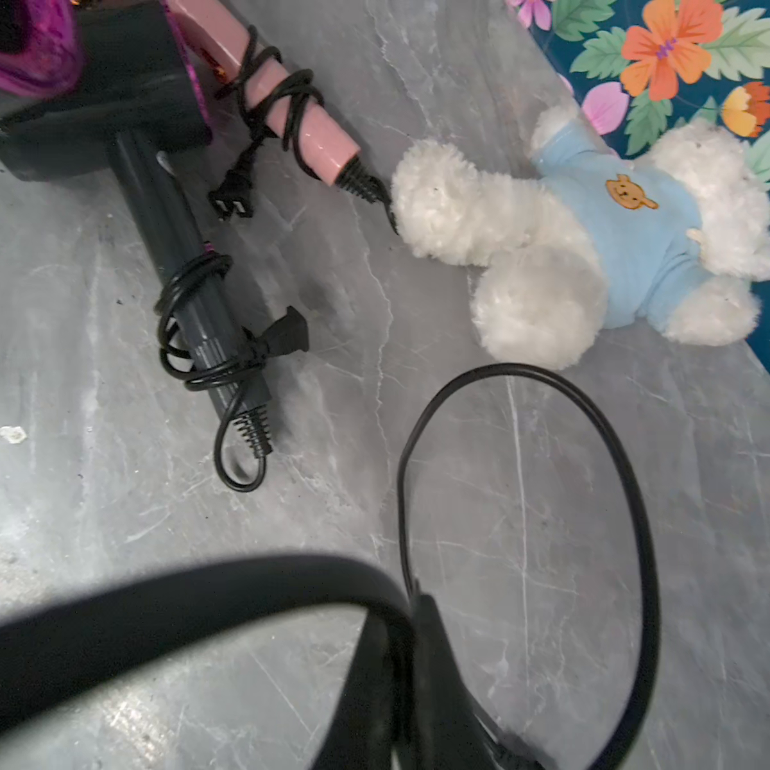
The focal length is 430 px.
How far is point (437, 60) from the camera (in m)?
0.383
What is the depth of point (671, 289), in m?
0.287
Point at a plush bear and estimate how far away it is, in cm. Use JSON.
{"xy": [611, 242], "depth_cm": 29.1}
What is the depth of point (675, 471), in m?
0.396
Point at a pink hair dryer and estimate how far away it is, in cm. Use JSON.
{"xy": [277, 97], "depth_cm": 28.2}
